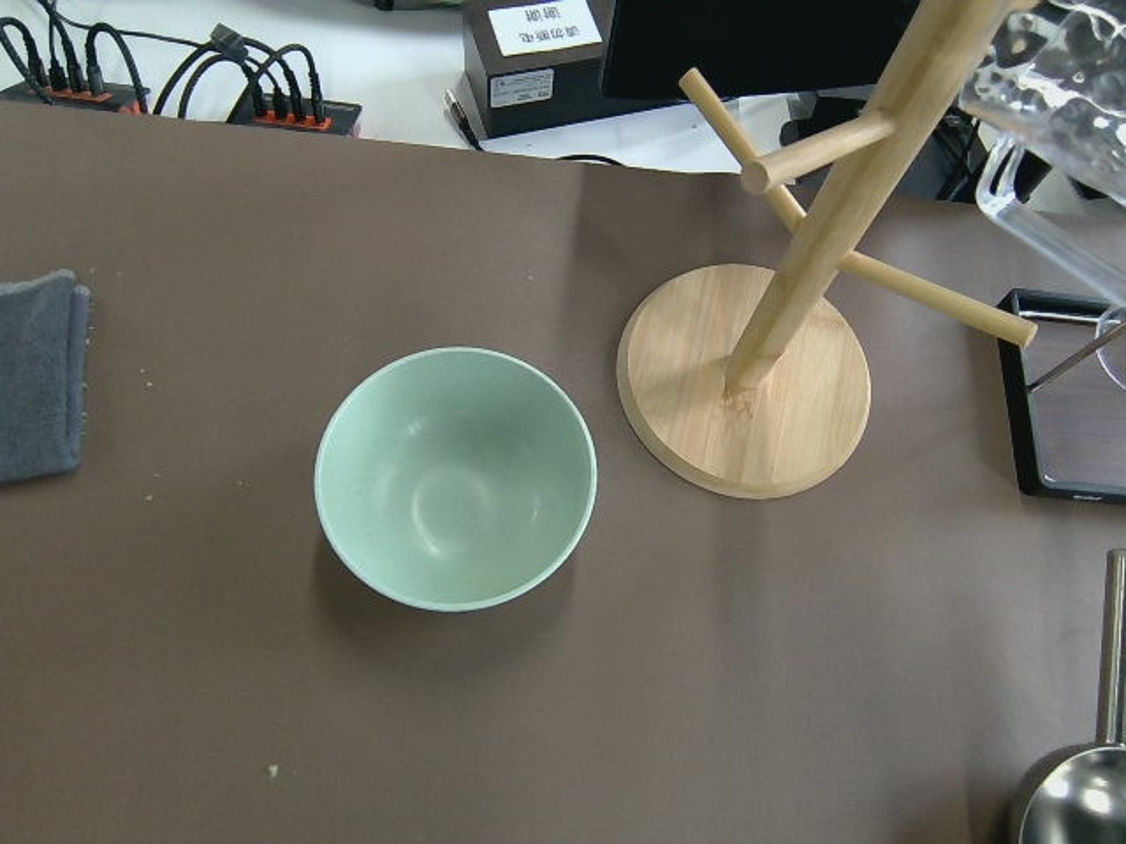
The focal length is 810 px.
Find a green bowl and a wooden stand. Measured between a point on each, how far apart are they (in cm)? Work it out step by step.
Green bowl: pixel (454, 482), depth ≈ 43.4 cm
Wooden stand: pixel (745, 387), depth ≈ 46.5 cm
Offset in the image plane ≈ 17.0 cm
Depth offset = 46.5 - 43.4 = 3.1 cm
Total distance = √(offset in the image plane² + depth offset²) = √(17.0² + 3.1²) = 17.3 cm
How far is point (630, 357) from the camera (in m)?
0.47
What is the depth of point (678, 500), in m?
0.45
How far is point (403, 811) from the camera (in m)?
0.38
